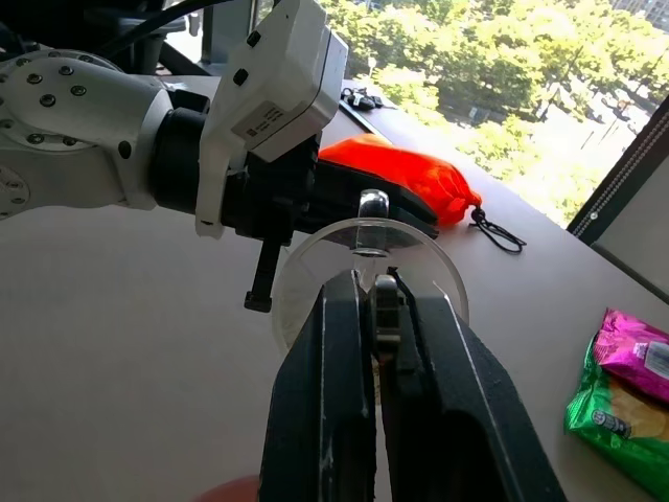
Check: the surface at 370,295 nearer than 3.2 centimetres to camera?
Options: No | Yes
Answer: No
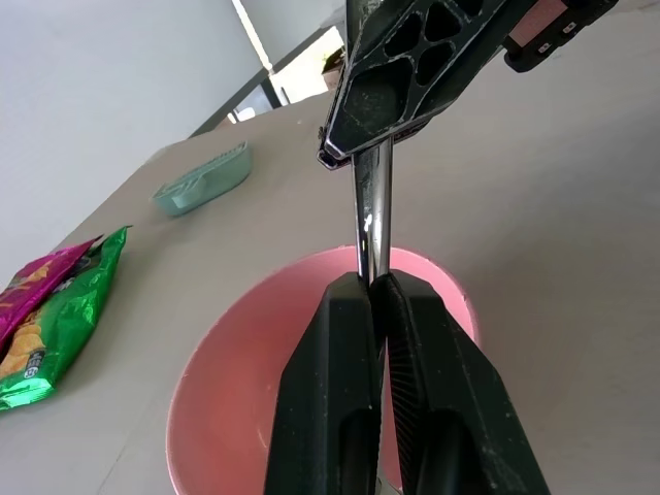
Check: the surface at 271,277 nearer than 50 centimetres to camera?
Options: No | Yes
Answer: Yes
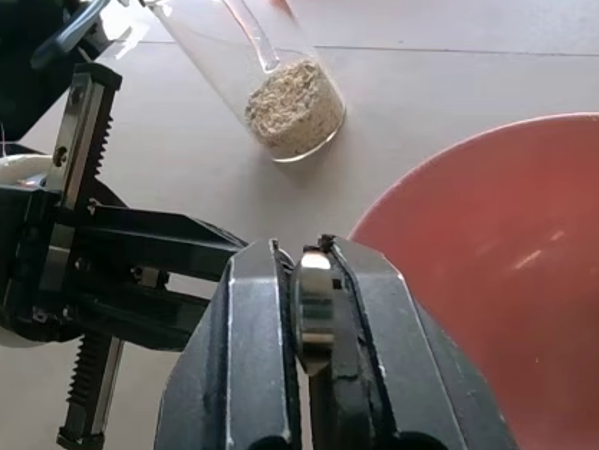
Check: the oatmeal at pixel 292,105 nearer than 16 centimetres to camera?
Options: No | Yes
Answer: No
